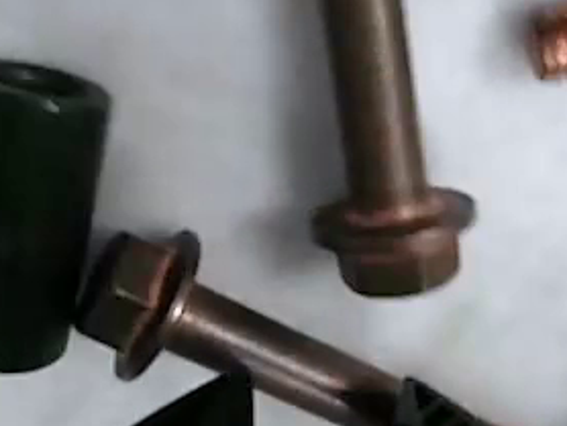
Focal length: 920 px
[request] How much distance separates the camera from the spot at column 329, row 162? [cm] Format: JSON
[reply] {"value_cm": 12.9}
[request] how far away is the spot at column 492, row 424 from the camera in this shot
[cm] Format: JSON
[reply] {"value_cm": 14.3}
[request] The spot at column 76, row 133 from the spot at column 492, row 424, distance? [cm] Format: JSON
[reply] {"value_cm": 7.8}
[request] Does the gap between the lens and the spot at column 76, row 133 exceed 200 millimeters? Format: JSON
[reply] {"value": false}
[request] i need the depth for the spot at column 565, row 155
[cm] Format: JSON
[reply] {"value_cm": 12.8}
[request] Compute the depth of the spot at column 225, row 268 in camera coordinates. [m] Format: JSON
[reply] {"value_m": 0.134}
